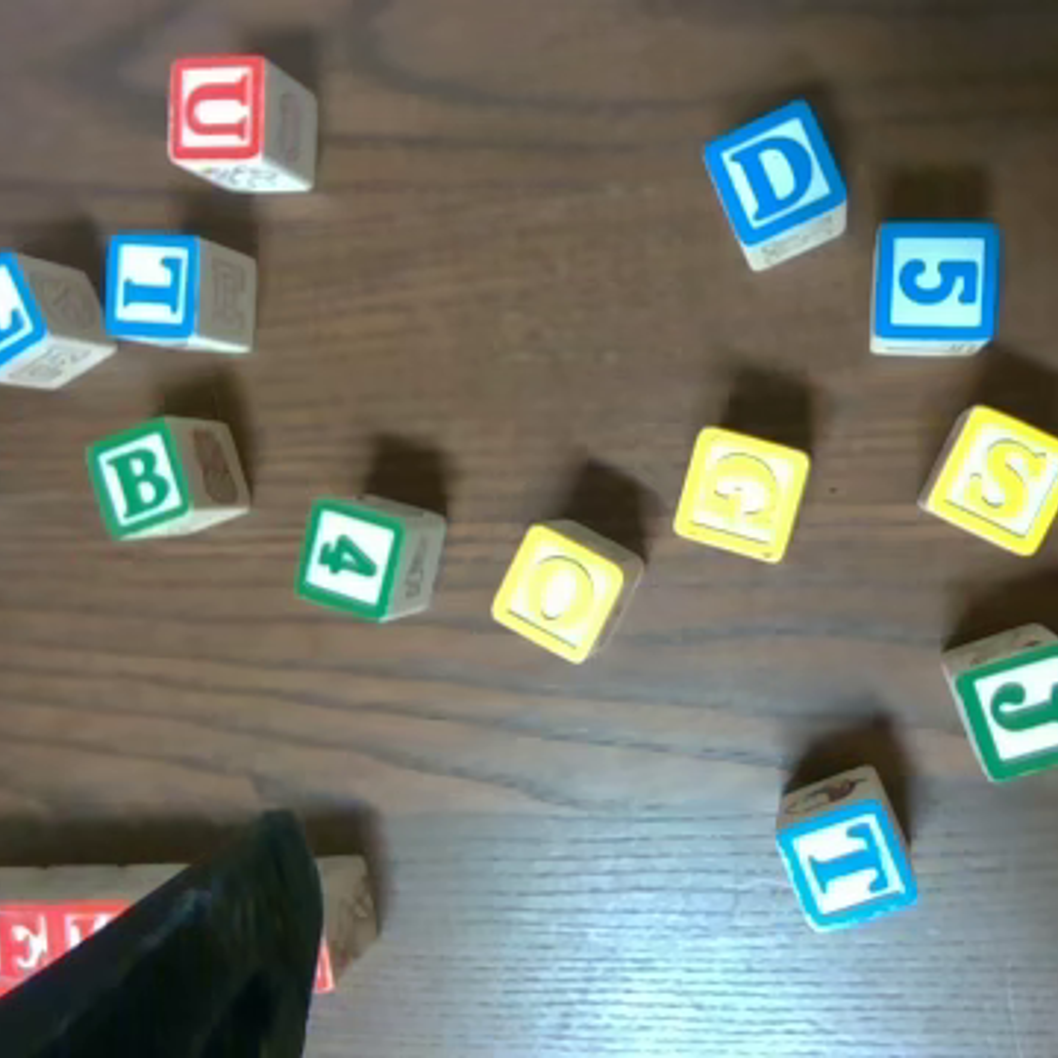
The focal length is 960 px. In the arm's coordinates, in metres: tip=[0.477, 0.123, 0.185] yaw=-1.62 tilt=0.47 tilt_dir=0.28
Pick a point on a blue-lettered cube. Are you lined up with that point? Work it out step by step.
Blue-lettered cube: pixel (841, 836)
Where the gripper would land: (781, 652)
Error right in the picture: about 0.018 m
Error up in the picture: about -0.045 m
Picture right, in the arm's axes = (cos(yaw), sin(yaw)) = (cos(-1.62), sin(-1.62)) = (-0.049, -0.999)
Picture up, in the arm's axes = (-sin(yaw), cos(yaw)) = (0.999, -0.049)
Move = error right * picture right + error up * picture up = 0.018 * (-0.049, -0.999) + (-0.045) * (0.999, -0.049) = (-0.046, -0.016) m
Target = tip + move = (0.477, 0.123) + (-0.046, -0.016) = (0.431, 0.107) m
Length of the move = sqrt((-0.046)^2 + (-0.016)^2) = 0.049 m
Lined up (within 0.02 m)? 0.049 >= 0.02, so no
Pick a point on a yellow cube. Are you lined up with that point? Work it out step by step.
Yellow cube: pixel (1006, 471)
Where the gripper would land: (781, 652)
Error right in the picture: about 0.059 m
Error up in the picture: about 0.051 m
Picture right, in the arm's axes = (cos(yaw), sin(yaw)) = (cos(-1.62), sin(-1.62)) = (-0.049, -0.999)
Picture up, in the arm's axes = (-sin(yaw), cos(yaw)) = (0.999, -0.049)
Move = error right * picture right + error up * picture up = 0.059 * (-0.049, -0.999) + 0.051 * (0.999, -0.049) = (0.048, -0.061) m
Target = tip + move = (0.477, 0.123) + (0.048, -0.061) = (0.525, 0.062) m
Length of the move = sqrt(0.048^2 + (-0.061)^2) = 0.078 m
Lined up (within 0.02 m)? 0.078 >= 0.02, so no
